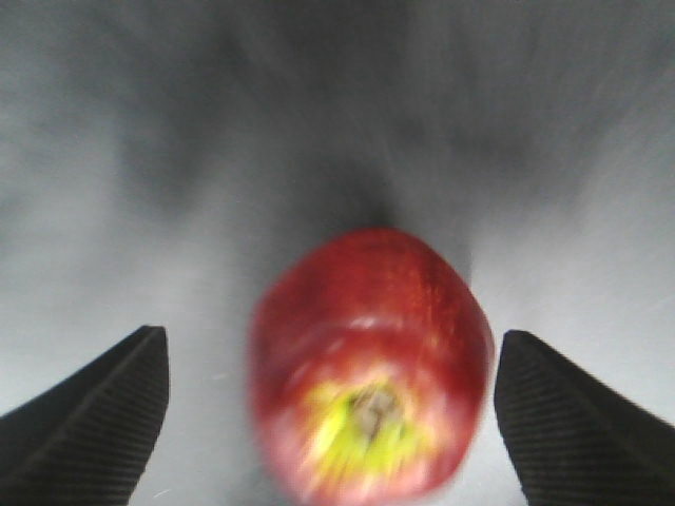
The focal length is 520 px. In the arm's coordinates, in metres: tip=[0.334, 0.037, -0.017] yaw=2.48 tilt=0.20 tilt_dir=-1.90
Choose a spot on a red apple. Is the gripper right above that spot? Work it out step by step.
Red apple: pixel (373, 348)
Going straight down, the gripper lands at: (340, 356)
Gap right in the image ≈ 0.007 m
Gap up in the image ≈ 0.002 m
Image right, in the arm's axes = (cos(yaw), sin(yaw)) = (cos(2.48), sin(2.48)) = (-0.789, 0.614)
Image up, in the arm's axes = (-sin(yaw), cos(yaw)) = (-0.614, -0.789)
Move = gap right × image right + gap up × image up = 0.007 × (-0.789, 0.614) + 0.002 × (-0.614, -0.789) = (-0.007, 0.003) m
Goal = tip + move = (0.334, 0.037) + (-0.007, 0.003) = (0.327, 0.040) m
Length of the move = √((-0.007)² + 0.003²) = 0.008 m
Lined up (within 0.02 m)? 0.008 < 0.02, so yes
